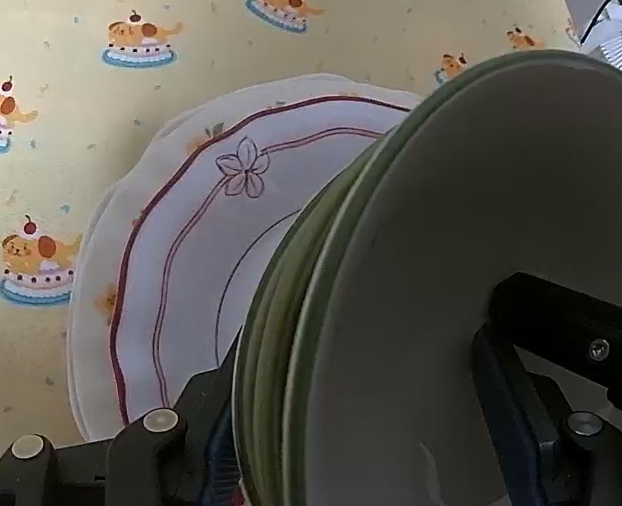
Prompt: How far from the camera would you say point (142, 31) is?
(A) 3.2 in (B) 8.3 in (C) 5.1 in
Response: (B)

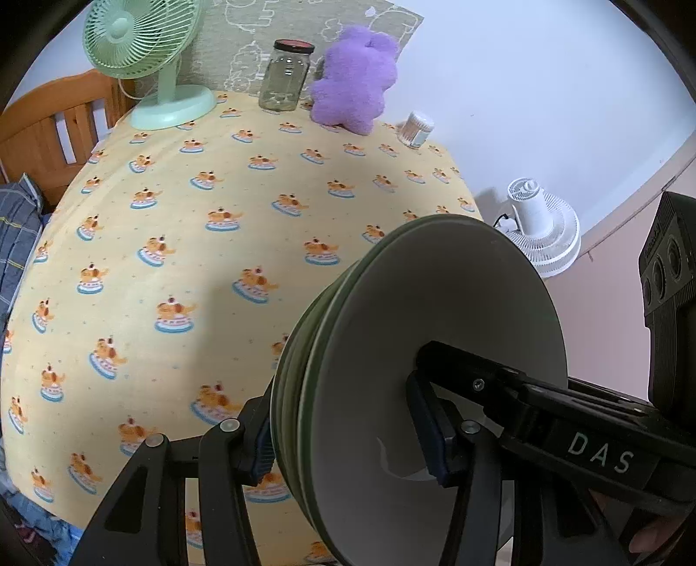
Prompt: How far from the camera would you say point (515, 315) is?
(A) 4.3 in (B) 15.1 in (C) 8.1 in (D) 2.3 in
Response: (A)

